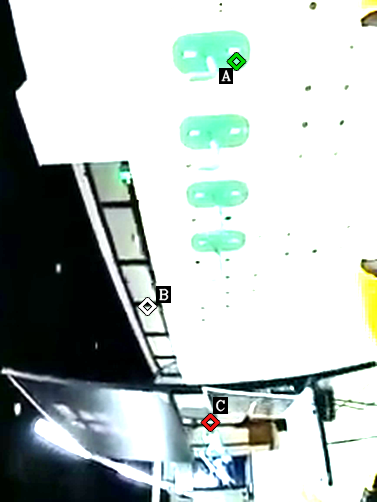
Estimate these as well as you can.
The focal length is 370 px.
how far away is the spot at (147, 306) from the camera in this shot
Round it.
5.44 m
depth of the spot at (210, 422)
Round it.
3.65 m
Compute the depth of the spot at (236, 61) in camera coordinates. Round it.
0.19 m
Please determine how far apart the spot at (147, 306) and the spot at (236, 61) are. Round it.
5.38 m
